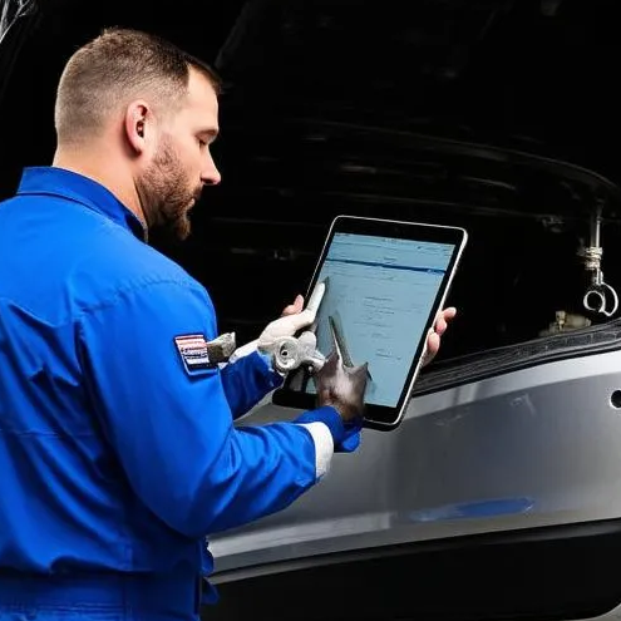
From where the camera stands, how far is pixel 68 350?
1.79 meters

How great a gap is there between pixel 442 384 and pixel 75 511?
0.91 meters

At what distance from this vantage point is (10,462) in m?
1.80

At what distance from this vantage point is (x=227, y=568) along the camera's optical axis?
289cm

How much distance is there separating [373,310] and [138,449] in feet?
2.21

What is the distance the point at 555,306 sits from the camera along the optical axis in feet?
9.98

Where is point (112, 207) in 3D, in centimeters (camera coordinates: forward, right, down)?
(198, -24, -13)

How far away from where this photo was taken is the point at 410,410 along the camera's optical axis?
8.45 feet

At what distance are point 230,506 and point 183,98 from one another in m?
0.54

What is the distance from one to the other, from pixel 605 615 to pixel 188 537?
820mm

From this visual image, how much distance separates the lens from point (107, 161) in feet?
6.55

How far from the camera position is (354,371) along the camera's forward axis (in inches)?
81.0

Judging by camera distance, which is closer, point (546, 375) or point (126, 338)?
point (126, 338)

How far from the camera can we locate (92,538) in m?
1.78

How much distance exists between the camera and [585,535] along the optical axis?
7.69 ft

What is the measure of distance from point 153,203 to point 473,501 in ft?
2.49

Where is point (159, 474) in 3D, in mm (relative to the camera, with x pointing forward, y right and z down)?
(1738, -164, 180)

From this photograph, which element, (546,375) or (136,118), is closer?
(136,118)

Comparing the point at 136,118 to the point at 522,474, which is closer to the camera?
the point at 136,118

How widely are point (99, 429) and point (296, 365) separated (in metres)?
0.35

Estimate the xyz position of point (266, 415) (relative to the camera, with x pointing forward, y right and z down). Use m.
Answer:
(2.96, -0.08, 0.20)
